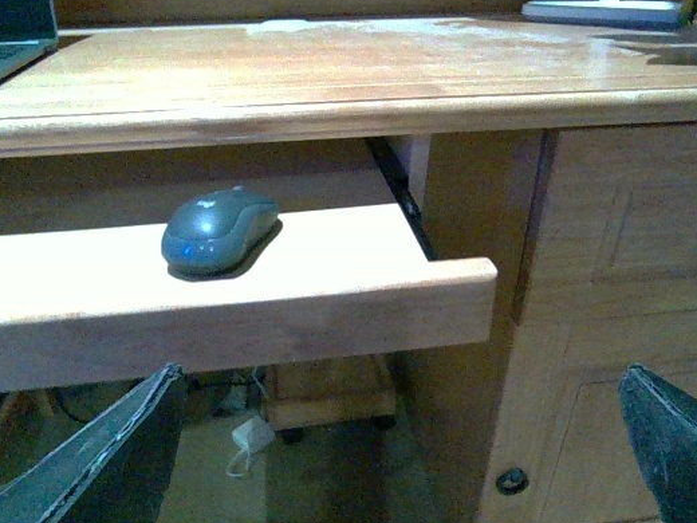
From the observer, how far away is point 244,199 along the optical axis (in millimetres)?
329

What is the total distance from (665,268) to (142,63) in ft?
1.749

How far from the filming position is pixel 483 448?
0.643 metres

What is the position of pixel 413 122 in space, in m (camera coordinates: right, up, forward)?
(0.046, 0.099, 0.380)

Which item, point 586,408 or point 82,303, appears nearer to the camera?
point 82,303

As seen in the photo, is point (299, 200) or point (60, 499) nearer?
point (60, 499)

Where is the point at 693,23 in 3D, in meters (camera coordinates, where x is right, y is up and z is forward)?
(0.441, 0.305, 0.673)

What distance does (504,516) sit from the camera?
68.2cm

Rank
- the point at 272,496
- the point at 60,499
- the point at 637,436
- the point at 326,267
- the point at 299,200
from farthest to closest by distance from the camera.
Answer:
1. the point at 272,496
2. the point at 299,200
3. the point at 326,267
4. the point at 637,436
5. the point at 60,499

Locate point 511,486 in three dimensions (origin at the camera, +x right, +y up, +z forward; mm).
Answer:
(202, -278, 654)

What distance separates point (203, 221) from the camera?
0.300m

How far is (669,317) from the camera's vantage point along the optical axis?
533 mm

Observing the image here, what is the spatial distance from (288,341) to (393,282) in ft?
0.200

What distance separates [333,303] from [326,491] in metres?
0.760

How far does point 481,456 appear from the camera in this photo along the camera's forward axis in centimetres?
65.1

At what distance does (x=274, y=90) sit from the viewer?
0.408 m

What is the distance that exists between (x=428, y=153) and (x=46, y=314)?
11.30 inches

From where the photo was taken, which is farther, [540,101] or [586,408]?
[586,408]

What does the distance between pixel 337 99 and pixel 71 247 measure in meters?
0.207

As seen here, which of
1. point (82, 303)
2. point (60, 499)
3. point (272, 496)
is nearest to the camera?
point (60, 499)

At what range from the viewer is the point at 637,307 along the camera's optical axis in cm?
52.1

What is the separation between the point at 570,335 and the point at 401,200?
10.02 inches

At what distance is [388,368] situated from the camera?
103.9 cm
